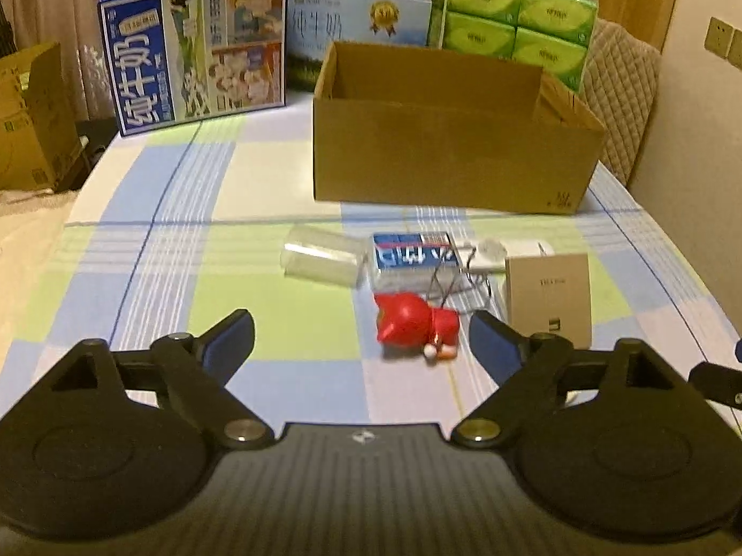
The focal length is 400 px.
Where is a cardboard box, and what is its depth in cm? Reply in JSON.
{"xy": [410, 126], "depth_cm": 38.6}
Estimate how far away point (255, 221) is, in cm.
42.1
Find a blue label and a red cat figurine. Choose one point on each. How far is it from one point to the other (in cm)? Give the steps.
Blue label: at (398, 249), depth ≈ 36.0 cm
Red cat figurine: at (406, 322), depth ≈ 28.9 cm
Difference across the image ≈ 4.9 cm
Depth difference = 36.0 - 28.9 = 7.1 cm
Total distance = sqrt(difference across the image^2 + depth difference^2) = sqrt(4.9^2 + 7.1^2) = 8.6 cm
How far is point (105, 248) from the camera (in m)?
0.366
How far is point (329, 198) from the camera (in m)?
0.449
